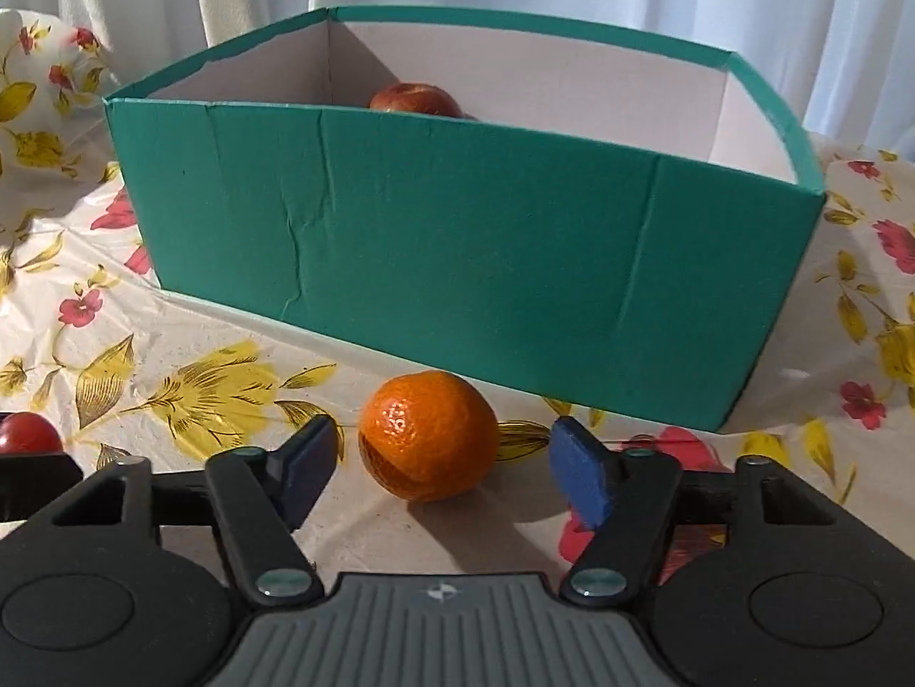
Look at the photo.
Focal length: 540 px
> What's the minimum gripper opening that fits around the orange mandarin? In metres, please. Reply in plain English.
That'd be about 0.044 m.
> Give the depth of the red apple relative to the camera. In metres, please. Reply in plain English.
Estimated at 0.317 m.
